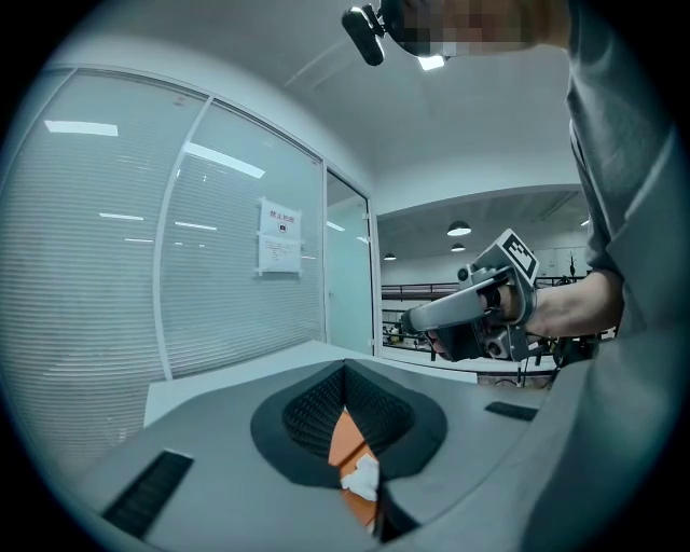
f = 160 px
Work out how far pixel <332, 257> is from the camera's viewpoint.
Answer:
Approximately 1.51 meters
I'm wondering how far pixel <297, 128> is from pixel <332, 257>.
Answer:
Approximately 1.24 meters
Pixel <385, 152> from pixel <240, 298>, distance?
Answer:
Approximately 2.78 meters
